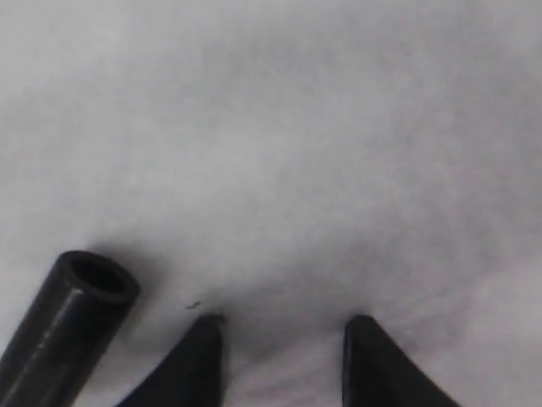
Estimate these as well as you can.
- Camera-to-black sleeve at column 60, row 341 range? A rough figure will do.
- The estimated depth of the black sleeve at column 60, row 341 from the camera is 4 inches.
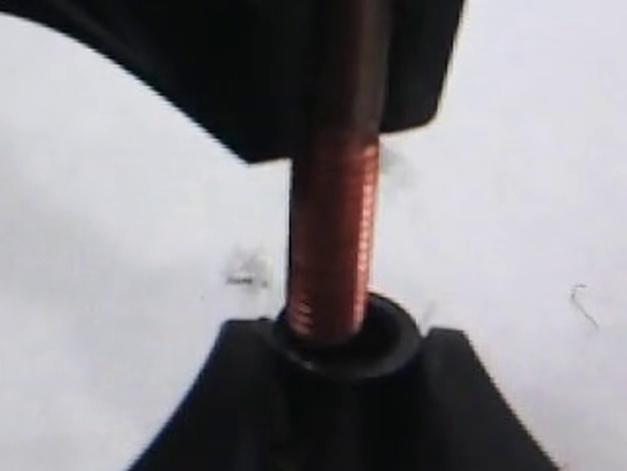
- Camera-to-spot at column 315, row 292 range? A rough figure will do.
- The estimated depth of the spot at column 315, row 292 from the camera is 4 inches.
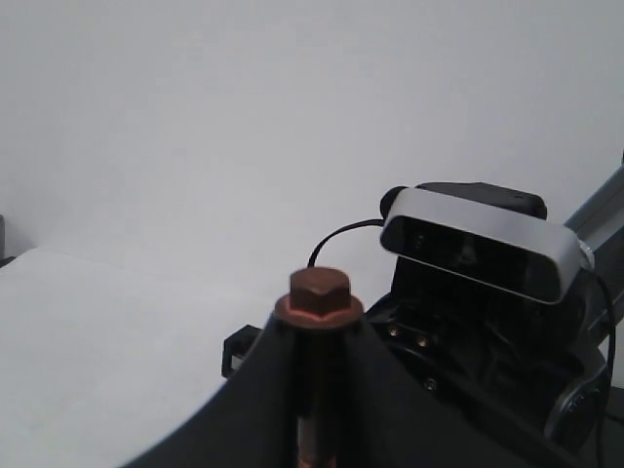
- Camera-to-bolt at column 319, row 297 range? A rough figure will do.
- The estimated depth of the bolt at column 319, row 297 from the camera is 4 inches.
